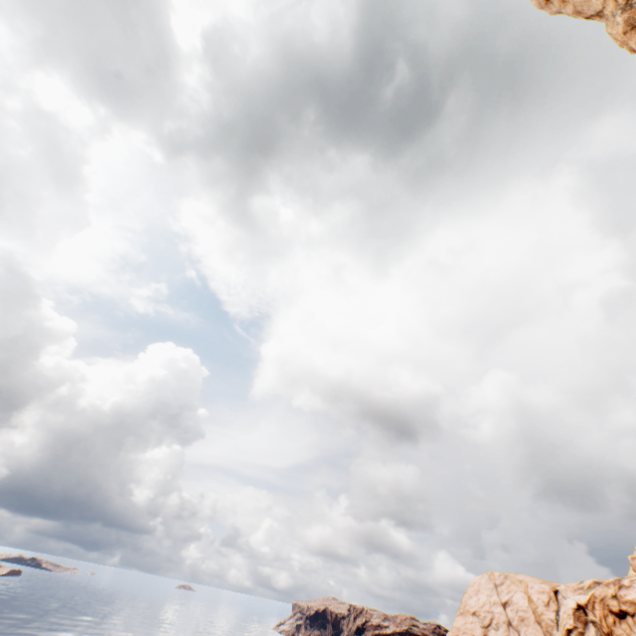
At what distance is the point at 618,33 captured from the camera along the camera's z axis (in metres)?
14.7

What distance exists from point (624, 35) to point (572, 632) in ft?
246

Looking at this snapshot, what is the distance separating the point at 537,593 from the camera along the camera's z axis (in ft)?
215

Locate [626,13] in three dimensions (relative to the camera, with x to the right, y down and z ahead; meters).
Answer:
(13.31, -13.14, 13.72)

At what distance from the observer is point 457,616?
246 feet

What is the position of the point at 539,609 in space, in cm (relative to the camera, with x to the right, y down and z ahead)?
(4426, 5838, 6366)

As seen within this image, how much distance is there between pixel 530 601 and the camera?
6600 centimetres

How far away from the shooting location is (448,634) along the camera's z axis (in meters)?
72.3

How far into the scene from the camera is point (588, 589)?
192 ft

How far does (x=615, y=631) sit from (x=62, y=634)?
112 metres

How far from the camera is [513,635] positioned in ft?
214

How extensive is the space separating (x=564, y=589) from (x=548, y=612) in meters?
5.54

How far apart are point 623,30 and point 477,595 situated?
103m

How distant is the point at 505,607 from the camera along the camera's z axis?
229ft

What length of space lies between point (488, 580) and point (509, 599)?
21.6 feet

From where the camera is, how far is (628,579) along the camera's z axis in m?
45.0

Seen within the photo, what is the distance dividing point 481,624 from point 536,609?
44.4ft

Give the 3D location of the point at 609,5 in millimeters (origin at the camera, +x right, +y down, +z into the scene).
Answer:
(13084, -14020, 14266)
